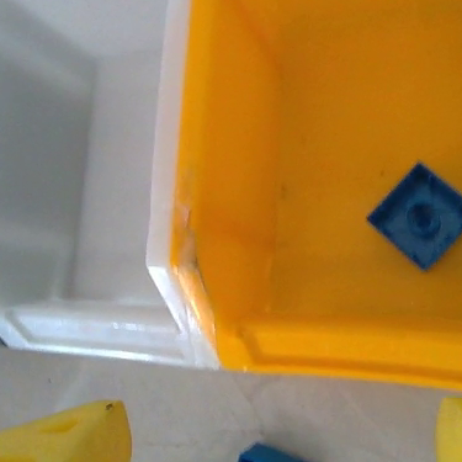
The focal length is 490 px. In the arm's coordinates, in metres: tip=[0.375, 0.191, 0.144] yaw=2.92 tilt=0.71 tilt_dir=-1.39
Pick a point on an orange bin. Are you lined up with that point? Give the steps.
Orange bin: at (290, 129)
Going straight down, the gripper lands at: (361, 379)
Offset right in the picture ≈ -0.034 m
Offset up in the picture ≈ 0.114 m
Picture right, in the arm's axes = (cos(yaw), sin(yaw)) = (cos(2.92), sin(2.92)) = (-0.976, 0.220)
Picture up, in the arm's axes = (-sin(yaw), cos(yaw)) = (-0.220, -0.976)
Move = offset right × picture right + offset up × picture up = -0.034 × (-0.976, 0.220) + 0.114 × (-0.220, -0.976) = (0.008, -0.119) m
Goal = tip + move = (0.375, 0.191) + (0.008, -0.119) = (0.383, 0.072) m
Distance to move = √(0.008² + (-0.119)²) = 0.119 m
Lined up (within 0.02 m)? 0.119 ≥ 0.02, so no
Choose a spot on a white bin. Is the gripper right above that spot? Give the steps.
White bin: at (44, 191)
Going straight down, the gripper lands at: (361, 379)
Offset right in the picture ≈ -0.162 m
Offset up in the picture ≈ 0.091 m
Picture right, in the arm's axes = (cos(yaw), sin(yaw)) = (cos(2.92), sin(2.92)) = (-0.976, 0.220)
Picture up, in the arm's axes = (-sin(yaw), cos(yaw)) = (-0.220, -0.976)
Move = offset right × picture right + offset up × picture up = -0.162 × (-0.976, 0.220) + 0.091 × (-0.220, -0.976) = (0.138, -0.124) m
Goal = tip + move = (0.375, 0.191) + (0.138, -0.124) = (0.513, 0.067) m
Distance to move = √(0.138² + (-0.124)²) = 0.186 m
Lined up (within 0.02 m)? 0.186 ≥ 0.02, so no
